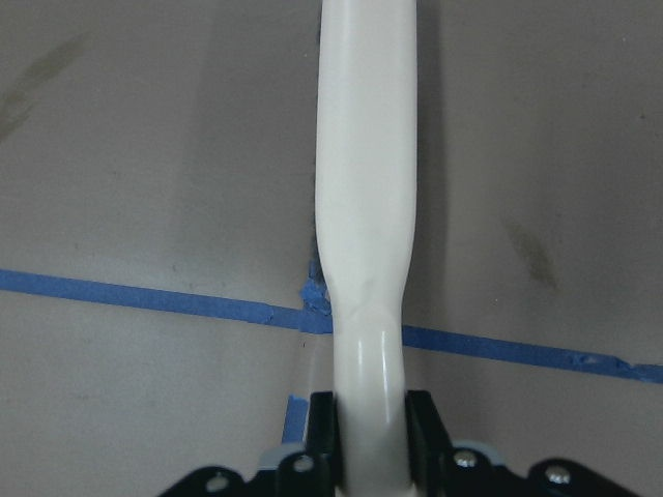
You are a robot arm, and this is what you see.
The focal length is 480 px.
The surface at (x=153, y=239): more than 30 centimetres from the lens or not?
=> no
